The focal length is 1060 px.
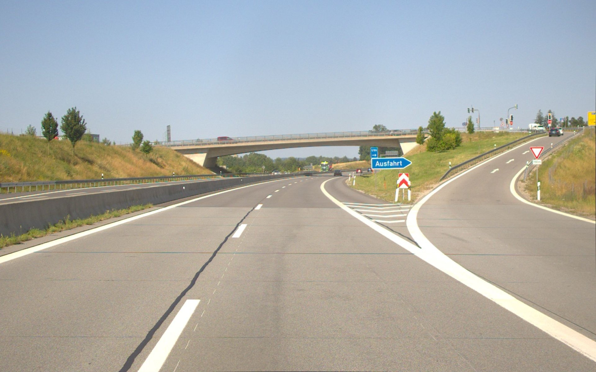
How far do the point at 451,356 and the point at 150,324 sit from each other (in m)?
3.17

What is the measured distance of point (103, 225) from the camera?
90.3 ft

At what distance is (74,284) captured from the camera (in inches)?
549

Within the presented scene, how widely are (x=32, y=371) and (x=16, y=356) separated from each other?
0.61m

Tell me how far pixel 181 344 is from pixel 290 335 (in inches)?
42.7

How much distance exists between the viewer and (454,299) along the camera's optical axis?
12.6 m

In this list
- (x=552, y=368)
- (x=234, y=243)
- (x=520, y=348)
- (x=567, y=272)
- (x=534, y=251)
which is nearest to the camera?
(x=552, y=368)

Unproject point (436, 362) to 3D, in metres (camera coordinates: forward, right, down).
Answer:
(8.47, 1.12, 1.43)

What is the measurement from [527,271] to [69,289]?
6.92 m

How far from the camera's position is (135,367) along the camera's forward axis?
8190 millimetres

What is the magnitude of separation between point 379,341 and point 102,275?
6654 millimetres

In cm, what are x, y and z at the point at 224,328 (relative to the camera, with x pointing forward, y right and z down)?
(1009, -68, 138)

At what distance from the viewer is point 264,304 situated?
11947mm

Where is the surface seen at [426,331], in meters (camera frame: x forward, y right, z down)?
(10.11, 1.25, 1.42)

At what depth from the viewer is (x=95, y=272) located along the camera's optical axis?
1546 cm

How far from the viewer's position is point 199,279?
14.7 meters

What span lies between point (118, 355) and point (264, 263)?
853 centimetres

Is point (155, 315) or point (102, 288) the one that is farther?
point (102, 288)

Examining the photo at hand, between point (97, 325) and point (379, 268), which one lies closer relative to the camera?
point (97, 325)

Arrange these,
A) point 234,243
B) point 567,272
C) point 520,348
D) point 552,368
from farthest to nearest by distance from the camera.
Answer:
point 234,243
point 567,272
point 520,348
point 552,368

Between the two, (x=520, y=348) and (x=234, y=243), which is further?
(x=234, y=243)

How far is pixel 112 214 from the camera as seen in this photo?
106ft

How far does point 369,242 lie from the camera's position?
2235cm
